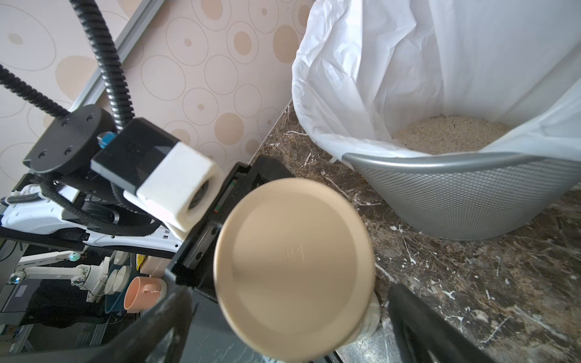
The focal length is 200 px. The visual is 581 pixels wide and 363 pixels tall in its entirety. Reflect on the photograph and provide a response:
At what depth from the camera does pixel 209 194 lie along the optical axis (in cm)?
10.1

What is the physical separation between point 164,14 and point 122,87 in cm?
56.2

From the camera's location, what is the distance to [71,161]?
133mm

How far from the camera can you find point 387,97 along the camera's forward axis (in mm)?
306

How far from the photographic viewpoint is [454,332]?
0.214 feet

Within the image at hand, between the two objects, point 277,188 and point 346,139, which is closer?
point 277,188

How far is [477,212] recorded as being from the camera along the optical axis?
0.195m

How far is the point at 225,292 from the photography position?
0.309 feet

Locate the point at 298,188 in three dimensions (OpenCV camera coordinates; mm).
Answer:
(5, 4, 115)

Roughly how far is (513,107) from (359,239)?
347 millimetres

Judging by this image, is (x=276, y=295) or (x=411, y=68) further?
(x=411, y=68)

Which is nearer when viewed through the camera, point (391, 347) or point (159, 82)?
point (391, 347)

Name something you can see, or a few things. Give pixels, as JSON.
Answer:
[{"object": "grey mesh bin", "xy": [471, 200]}]

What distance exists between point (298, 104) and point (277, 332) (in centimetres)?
16.9

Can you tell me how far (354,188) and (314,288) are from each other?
1.213 feet

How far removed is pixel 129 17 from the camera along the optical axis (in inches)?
18.50

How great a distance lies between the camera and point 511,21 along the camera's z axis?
8.57 inches

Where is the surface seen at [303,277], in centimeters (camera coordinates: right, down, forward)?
(0.7, 4.4, 9.8)
